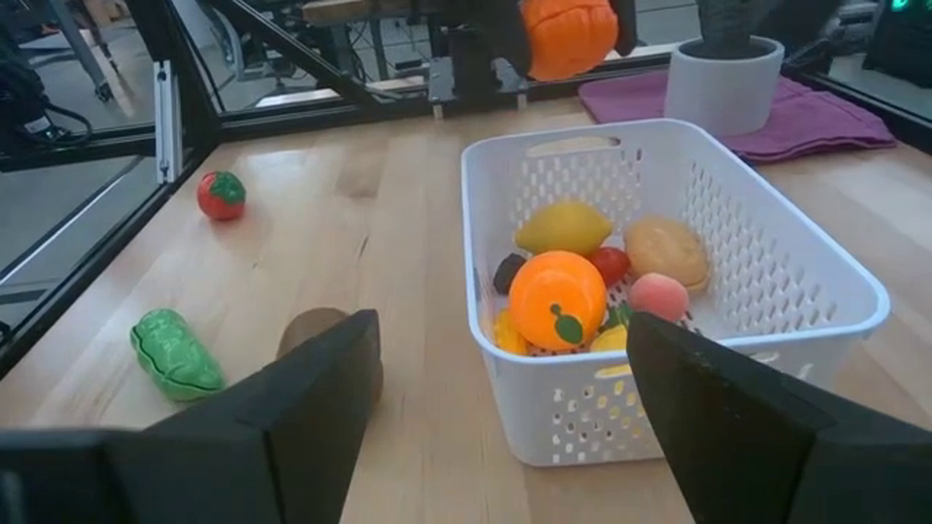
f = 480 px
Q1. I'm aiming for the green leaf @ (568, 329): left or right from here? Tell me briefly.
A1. Pretty sure it's right.

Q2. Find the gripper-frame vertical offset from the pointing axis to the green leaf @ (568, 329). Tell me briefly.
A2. Move 0.066 m down.

